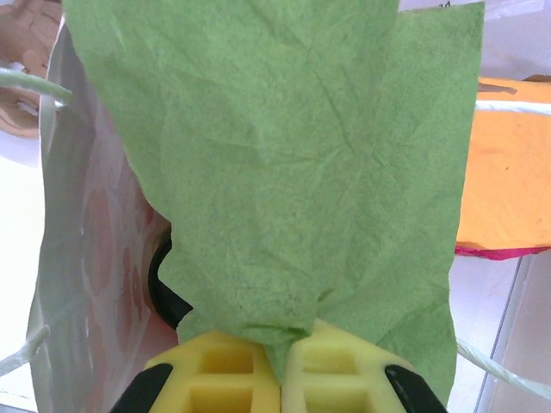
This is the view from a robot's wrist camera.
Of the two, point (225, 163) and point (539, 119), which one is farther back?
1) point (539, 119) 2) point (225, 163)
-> 1
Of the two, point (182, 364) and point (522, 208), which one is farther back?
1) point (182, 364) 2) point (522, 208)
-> 2
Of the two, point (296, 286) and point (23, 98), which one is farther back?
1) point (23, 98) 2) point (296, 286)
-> 1
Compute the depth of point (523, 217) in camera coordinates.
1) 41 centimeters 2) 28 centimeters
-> 1
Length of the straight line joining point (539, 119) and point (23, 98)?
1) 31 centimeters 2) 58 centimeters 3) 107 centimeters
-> 2
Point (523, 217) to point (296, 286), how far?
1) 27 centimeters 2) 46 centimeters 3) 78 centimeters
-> 2
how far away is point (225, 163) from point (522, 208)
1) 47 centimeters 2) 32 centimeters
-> 1
